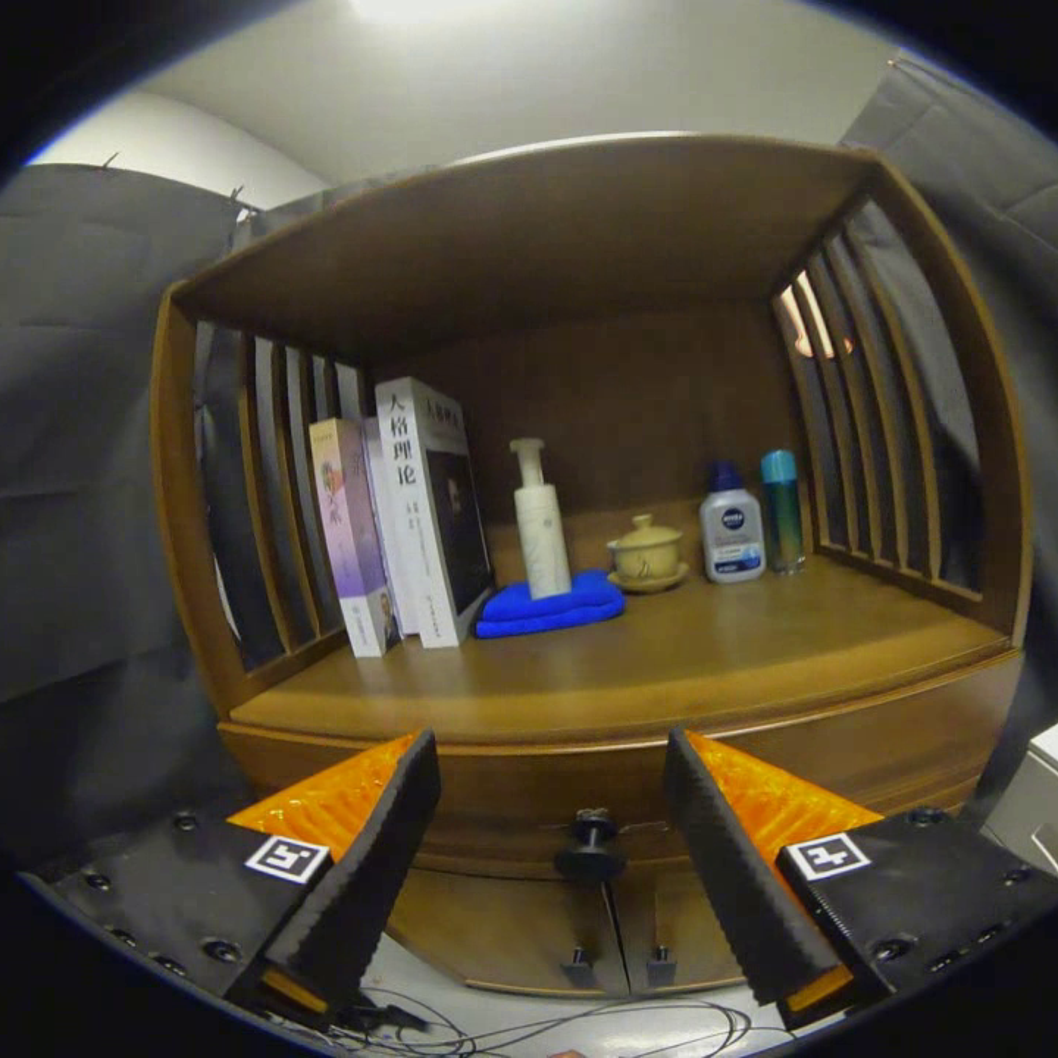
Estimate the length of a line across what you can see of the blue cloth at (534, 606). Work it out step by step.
Physical size ≈ 13.0 cm
Edge pixels: (479, 617), (621, 590)
Apparent size = √((621 − 479)² + (617 − 590)²) = 145 px
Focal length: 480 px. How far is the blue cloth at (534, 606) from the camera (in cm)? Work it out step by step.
Distance from the camera = focal length × physical size / apparent size = 480 × 13.0 / 145 = 43.0 cm
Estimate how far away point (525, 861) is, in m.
0.23
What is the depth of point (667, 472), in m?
0.56
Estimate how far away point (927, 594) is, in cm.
29.3
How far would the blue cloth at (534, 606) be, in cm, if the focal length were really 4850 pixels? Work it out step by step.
Distance from the camera = focal length × physical size / apparent size = 4850 × 13.0 / 145 = 434.8 cm
